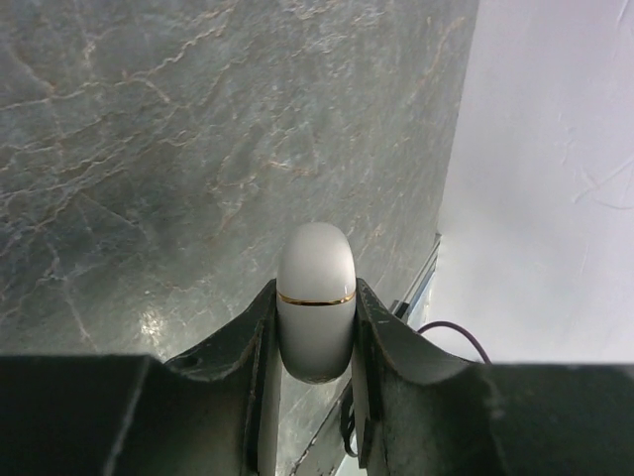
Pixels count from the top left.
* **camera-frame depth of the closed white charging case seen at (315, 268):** 4 inches
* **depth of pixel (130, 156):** 4 inches
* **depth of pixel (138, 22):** 4 inches
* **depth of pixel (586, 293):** 24 inches
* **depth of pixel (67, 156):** 4 inches
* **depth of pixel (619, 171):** 21 inches
